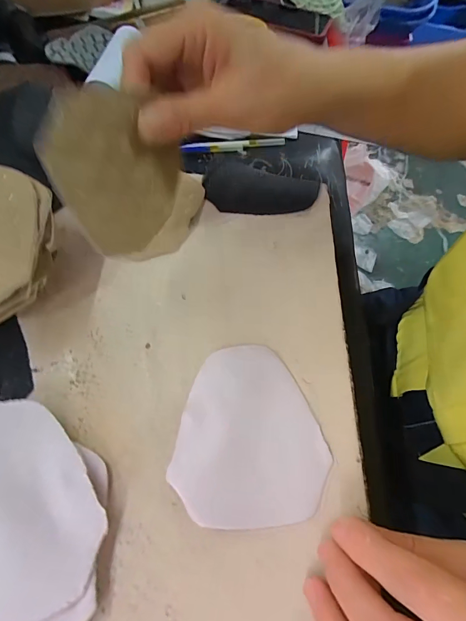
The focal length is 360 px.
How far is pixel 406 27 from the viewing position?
1.710 meters

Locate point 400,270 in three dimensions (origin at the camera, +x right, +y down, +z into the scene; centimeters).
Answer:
(60.0, -14.2, 127.7)

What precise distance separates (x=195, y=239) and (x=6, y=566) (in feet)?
0.740

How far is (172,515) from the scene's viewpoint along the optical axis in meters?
0.191

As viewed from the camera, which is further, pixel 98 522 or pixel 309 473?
pixel 309 473

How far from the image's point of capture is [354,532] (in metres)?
0.164

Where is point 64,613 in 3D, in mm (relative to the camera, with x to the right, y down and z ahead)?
(-75, 136, 160)

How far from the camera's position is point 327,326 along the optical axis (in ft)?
0.835

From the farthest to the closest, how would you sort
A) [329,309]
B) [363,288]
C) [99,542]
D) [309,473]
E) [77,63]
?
[363,288] > [77,63] > [329,309] > [309,473] > [99,542]

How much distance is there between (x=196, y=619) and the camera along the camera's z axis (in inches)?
6.70

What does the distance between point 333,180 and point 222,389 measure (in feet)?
0.869

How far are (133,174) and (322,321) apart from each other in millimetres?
158

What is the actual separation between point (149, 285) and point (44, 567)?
171 millimetres

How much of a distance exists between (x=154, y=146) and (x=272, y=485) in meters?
0.204

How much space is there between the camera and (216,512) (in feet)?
0.613

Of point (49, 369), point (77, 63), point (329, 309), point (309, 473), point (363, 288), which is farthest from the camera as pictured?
point (363, 288)

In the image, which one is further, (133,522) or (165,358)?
(165,358)

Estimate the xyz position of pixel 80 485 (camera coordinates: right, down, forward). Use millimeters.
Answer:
(-80, 92, 186)

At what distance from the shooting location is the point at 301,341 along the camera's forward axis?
0.816 feet

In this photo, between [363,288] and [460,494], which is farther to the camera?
[363,288]

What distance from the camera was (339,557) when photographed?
6.57 inches

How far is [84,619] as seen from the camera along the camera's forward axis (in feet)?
0.525

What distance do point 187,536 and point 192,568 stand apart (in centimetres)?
1.4
